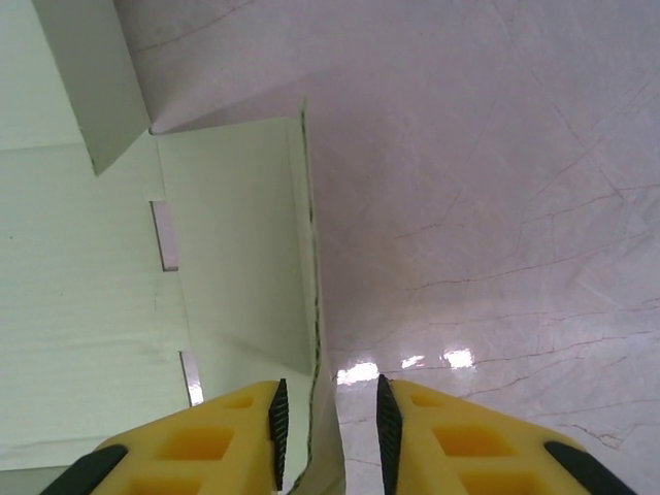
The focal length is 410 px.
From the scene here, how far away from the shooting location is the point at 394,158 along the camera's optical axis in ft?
0.353

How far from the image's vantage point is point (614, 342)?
0.390 feet

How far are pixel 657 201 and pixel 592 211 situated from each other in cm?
1.7

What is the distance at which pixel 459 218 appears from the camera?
111 millimetres

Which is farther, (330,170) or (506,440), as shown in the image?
(330,170)

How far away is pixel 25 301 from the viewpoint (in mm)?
118

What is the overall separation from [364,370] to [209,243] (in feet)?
0.194

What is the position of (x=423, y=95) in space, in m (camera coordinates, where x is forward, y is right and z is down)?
(0.104, 0.025, -0.039)

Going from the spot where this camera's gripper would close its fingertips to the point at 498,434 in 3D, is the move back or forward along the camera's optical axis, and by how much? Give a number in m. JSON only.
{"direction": "back", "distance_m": 0.027}

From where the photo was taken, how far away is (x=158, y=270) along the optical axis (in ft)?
0.379

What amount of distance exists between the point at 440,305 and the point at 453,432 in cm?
5.0

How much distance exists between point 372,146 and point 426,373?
0.226 ft

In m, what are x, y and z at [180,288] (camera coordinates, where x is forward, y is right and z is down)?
(0.117, -0.042, 0.011)

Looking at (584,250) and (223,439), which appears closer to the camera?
(223,439)

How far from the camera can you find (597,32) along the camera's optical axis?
100 millimetres

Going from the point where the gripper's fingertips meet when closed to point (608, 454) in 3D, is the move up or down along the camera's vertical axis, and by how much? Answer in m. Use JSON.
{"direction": "down", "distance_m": 0.030}

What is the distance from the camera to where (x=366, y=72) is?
103 millimetres

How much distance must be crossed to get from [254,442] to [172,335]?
0.216ft

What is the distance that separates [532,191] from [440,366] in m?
0.057

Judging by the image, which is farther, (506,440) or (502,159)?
(502,159)

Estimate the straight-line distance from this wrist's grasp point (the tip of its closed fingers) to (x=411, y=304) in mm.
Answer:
39

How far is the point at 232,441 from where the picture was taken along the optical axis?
0.065m

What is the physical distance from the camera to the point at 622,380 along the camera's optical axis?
122mm

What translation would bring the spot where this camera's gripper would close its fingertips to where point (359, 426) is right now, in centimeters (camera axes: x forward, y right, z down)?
(3.4, 0.9, 2.1)

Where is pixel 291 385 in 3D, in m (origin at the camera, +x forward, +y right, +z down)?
(0.124, -0.010, 0.042)
